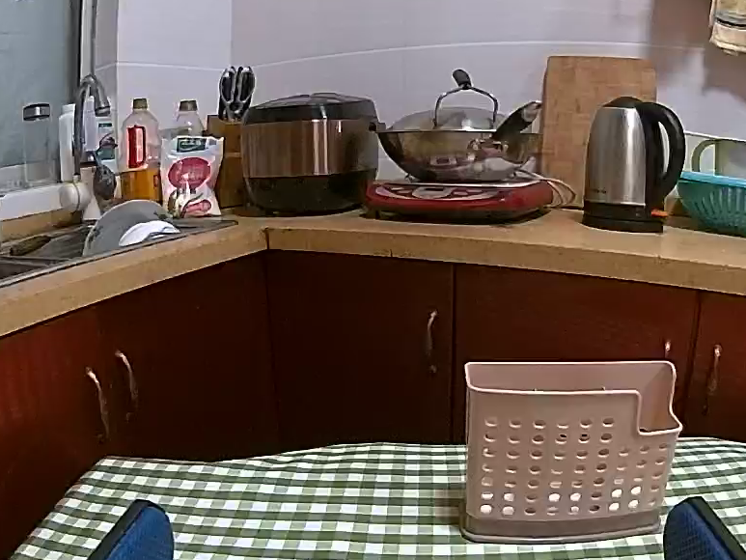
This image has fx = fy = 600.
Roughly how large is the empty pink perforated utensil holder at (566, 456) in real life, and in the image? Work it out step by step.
Actual size ~ 15.9 cm
Edges: (571, 362), (571, 542)
Size in pixels = 542 - 362 = 180 px
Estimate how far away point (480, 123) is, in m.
0.979
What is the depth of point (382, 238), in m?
0.927
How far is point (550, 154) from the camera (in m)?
1.276
